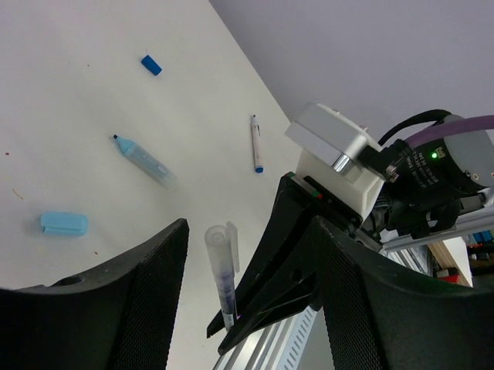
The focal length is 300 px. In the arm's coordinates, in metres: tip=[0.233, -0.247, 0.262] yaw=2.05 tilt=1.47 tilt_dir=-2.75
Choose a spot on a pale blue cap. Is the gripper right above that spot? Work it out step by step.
Pale blue cap: at (64, 223)
Spot straight below the gripper: (85, 300)
Error right in the picture: about -0.044 m
Error up in the picture: about 0.068 m
Picture right, in the arm's axes = (cos(yaw), sin(yaw)) = (cos(2.05), sin(2.05)) = (-0.461, 0.887)
Picture up, in the arm's axes = (-sin(yaw), cos(yaw)) = (-0.887, -0.461)
Move = error right * picture right + error up * picture up = -0.044 * (-0.461, 0.887) + 0.068 * (-0.887, -0.461) = (-0.040, -0.070) m
New position = tip + move = (0.233, -0.247) + (-0.040, -0.070) = (0.193, -0.317) m
Distance to move = sqrt((-0.040)^2 + (-0.070)^2) = 0.081 m
Lined up (within 0.02 m)? 0.081 >= 0.02, so no
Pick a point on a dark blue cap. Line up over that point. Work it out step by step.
Dark blue cap: at (151, 65)
Spot straight below the gripper: (85, 300)
Error right in the picture: about -0.002 m
Error up in the picture: about 0.362 m
Picture right, in the arm's axes = (cos(yaw), sin(yaw)) = (cos(2.05), sin(2.05)) = (-0.461, 0.887)
Picture up, in the arm's axes = (-sin(yaw), cos(yaw)) = (-0.887, -0.461)
Move = error right * picture right + error up * picture up = -0.002 * (-0.461, 0.887) + 0.362 * (-0.887, -0.461) = (-0.320, -0.169) m
New position = tip + move = (0.233, -0.247) + (-0.320, -0.169) = (-0.087, -0.416) m
Distance to move = sqrt((-0.320)^2 + (-0.169)^2) = 0.362 m
Lined up before moving (within 0.02 m)? 0.362 >= 0.02, so no
